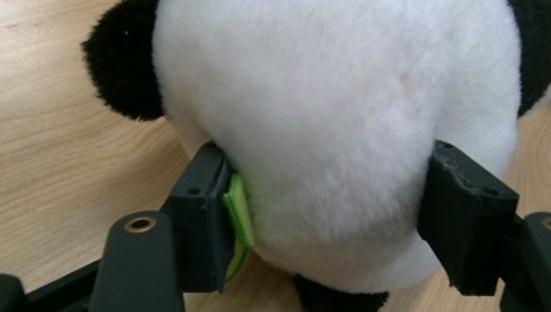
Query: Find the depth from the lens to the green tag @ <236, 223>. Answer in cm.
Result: 8.3 cm
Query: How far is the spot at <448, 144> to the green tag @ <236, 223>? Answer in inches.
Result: 2.3 in
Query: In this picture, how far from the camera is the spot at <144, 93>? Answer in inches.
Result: 5.0 in
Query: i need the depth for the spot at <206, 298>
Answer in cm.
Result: 12.6 cm
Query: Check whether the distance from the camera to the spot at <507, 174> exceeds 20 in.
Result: no
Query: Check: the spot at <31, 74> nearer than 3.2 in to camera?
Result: no
